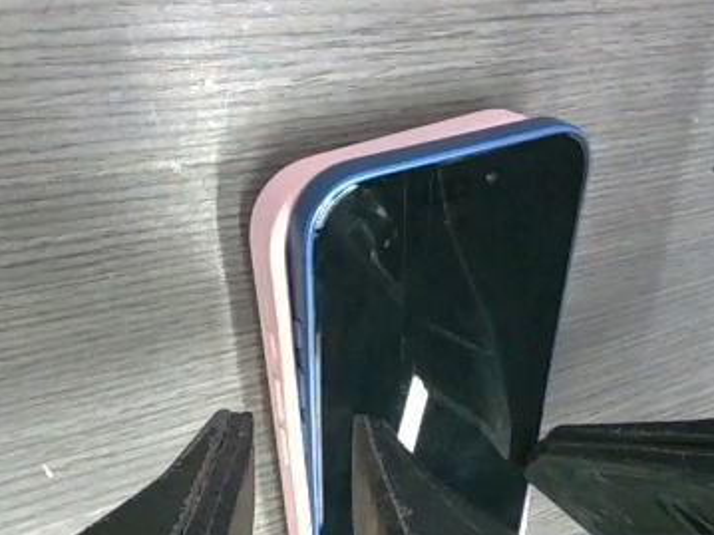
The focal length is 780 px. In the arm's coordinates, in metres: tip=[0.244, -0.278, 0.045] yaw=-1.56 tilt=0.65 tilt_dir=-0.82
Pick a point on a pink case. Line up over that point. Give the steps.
Pink case: at (269, 221)
Going straight down, the gripper lands at: (232, 364)
Error right in the picture: about 0.003 m
Error up in the picture: about 0.036 m
Picture right, in the arm's axes = (cos(yaw), sin(yaw)) = (cos(-1.56), sin(-1.56)) = (0.011, -1.000)
Picture up, in the arm's axes = (-sin(yaw), cos(yaw)) = (1.000, 0.011)
Move = error right * picture right + error up * picture up = 0.003 * (0.011, -1.000) + 0.036 * (1.000, 0.011) = (0.036, -0.003) m
New position = tip + move = (0.244, -0.278) + (0.036, -0.003) = (0.280, -0.281) m
Length of the move = sqrt(0.036^2 + (-0.003)^2) = 0.036 m
Lined up to begin with (within 0.02 m)? 0.036 >= 0.02, so no
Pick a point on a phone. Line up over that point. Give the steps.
Phone: at (410, 251)
Going straight down, the gripper lands at: (232, 364)
Error right in the picture: about 0.031 m
Error up in the picture: about 0.028 m
Picture right, in the arm's axes = (cos(yaw), sin(yaw)) = (cos(-1.56), sin(-1.56)) = (0.011, -1.000)
Picture up, in the arm's axes = (-sin(yaw), cos(yaw)) = (1.000, 0.011)
Move = error right * picture right + error up * picture up = 0.031 * (0.011, -1.000) + 0.028 * (1.000, 0.011) = (0.028, -0.031) m
New position = tip + move = (0.244, -0.278) + (0.028, -0.031) = (0.272, -0.309) m
Length of the move = sqrt(0.028^2 + (-0.031)^2) = 0.042 m
Lined up to begin with (within 0.02 m)? 0.042 >= 0.02, so no
